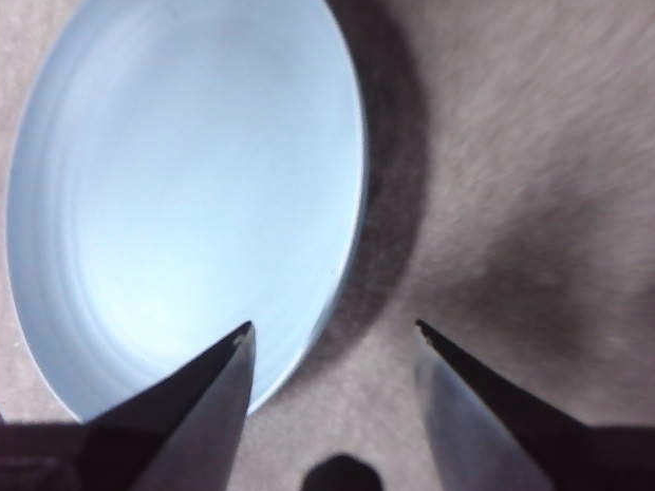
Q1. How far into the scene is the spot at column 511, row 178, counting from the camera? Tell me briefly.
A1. Roughly 13.8 centimeters from the viewpoint.

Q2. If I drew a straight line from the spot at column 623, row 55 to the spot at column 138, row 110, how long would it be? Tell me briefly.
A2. Around 19.6 centimeters, point to point.

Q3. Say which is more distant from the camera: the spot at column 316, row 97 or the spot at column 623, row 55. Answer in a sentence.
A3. The spot at column 316, row 97 is further away.

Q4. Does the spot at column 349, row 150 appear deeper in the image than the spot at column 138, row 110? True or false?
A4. False

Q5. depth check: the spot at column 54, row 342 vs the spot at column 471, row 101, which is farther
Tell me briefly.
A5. The spot at column 54, row 342, by depth.

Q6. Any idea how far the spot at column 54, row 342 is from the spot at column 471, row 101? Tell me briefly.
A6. Around 20.7 centimeters, point to point.

